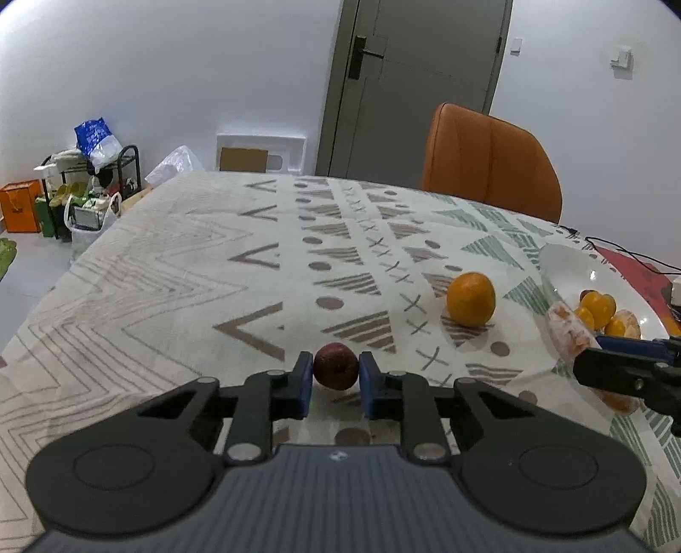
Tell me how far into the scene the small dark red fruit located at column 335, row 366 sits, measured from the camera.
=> 14.0 cm
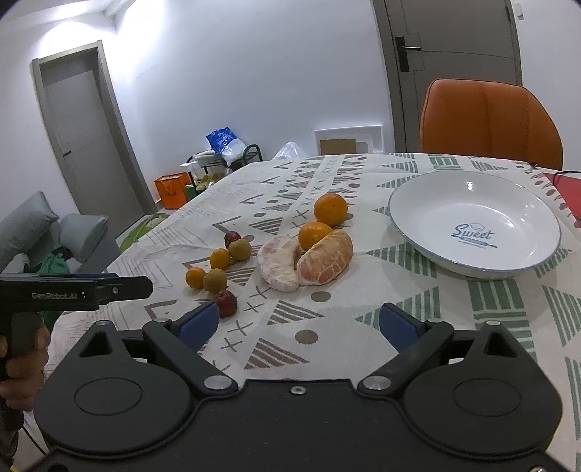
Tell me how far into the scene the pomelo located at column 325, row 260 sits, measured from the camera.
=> 25.6 cm
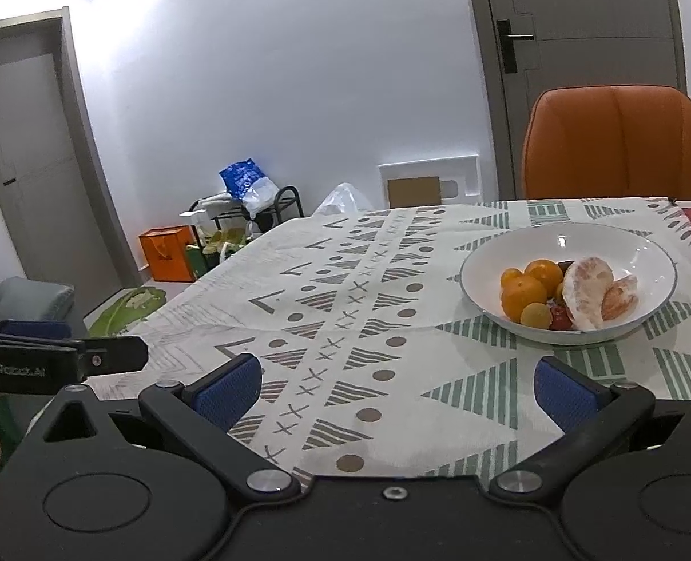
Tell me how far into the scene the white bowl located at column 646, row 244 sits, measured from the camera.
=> 34.4 cm
